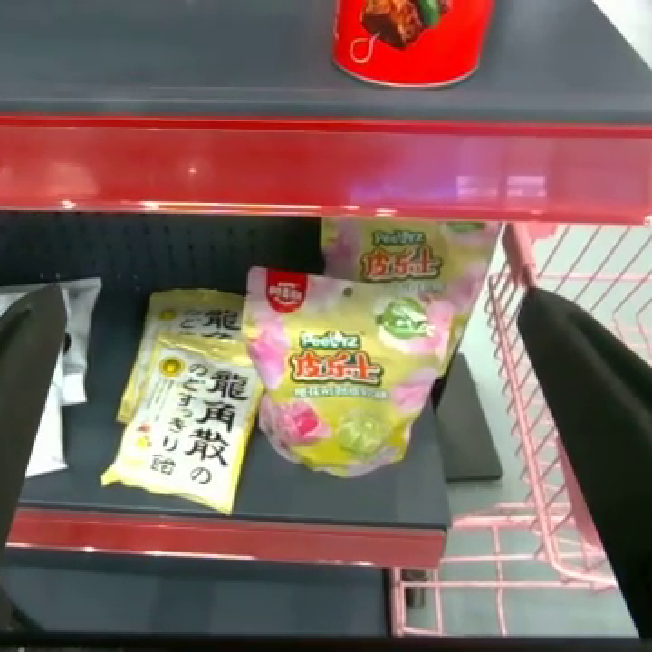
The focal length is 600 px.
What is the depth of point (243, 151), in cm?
25.1
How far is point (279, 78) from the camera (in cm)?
26.3
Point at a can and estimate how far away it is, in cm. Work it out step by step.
Pixel: (410, 42)
Edge pixels: (335, 43), (482, 43)
Size in pixels = 482 - 335 = 147 px
True size ≈ 6.0 cm
Distance = focal length × true size / size in pixels = 600 × 6.0 / 147 = 24.5 cm
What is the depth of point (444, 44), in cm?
23.8
